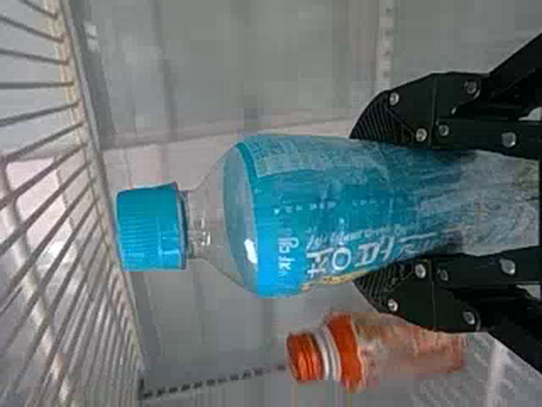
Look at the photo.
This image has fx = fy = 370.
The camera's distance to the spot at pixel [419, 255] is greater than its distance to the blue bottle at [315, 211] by 0.026 m.
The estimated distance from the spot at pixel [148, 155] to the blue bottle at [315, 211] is 0.264 m.
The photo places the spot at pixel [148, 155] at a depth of 0.340 m.
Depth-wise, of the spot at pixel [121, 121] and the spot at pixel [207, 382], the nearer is the spot at pixel [121, 121].
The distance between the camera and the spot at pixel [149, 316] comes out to 0.402 m.
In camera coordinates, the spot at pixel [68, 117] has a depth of 0.312 m.
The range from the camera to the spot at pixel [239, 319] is 0.430 m.
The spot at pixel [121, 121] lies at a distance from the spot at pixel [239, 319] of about 0.257 m.
